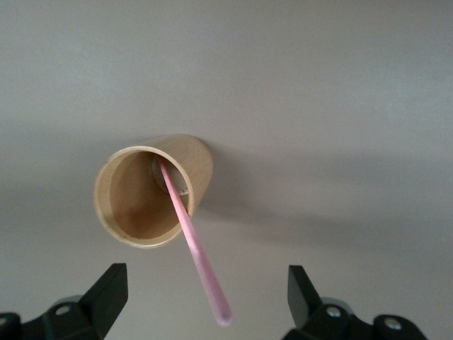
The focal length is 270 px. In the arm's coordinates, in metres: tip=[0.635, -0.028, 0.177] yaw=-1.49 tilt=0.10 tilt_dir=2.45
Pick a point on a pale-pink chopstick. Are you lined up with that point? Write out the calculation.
Pale-pink chopstick: at (216, 297)
Where the gripper would land: (210, 270)
Gap right in the image ≈ 0.006 m
Gap up in the image ≈ -0.004 m
Image right, in the arm's axes = (cos(yaw), sin(yaw)) = (cos(-1.49), sin(-1.49)) = (0.081, -0.997)
Image up, in the arm's axes = (-sin(yaw), cos(yaw)) = (0.997, 0.081)
Move = gap right · image right + gap up · image up = 0.006 · (0.081, -0.997) + (-0.004) · (0.997, 0.081) = (-0.004, -0.006) m
New position = tip + move = (0.635, -0.028) + (-0.004, -0.006) = (0.631, -0.034) m
Length of the move = √((-0.004)² + (-0.006)²) = 0.007 m
Lined up (within 0.02 m)? 0.007 < 0.02, so yes
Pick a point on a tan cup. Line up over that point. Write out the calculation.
Tan cup: at (132, 202)
Where the gripper would land: (210, 270)
Gap right in the image ≈ -0.088 m
Gap up in the image ≈ 0.010 m
Image right, in the arm's axes = (cos(yaw), sin(yaw)) = (cos(-1.49), sin(-1.49)) = (0.081, -0.997)
Image up, in the arm's axes = (-sin(yaw), cos(yaw)) = (0.997, 0.081)
Move = gap right · image right + gap up · image up = -0.088 · (0.081, -0.997) + 0.010 · (0.997, 0.081) = (0.003, 0.089) m
New position = tip + move = (0.635, -0.028) + (0.003, 0.089) = (0.638, 0.061) m
Length of the move = √(0.003² + 0.089²) = 0.089 m
Lined up to begin with (within 0.02 m)? 0.089 ≥ 0.02, so no
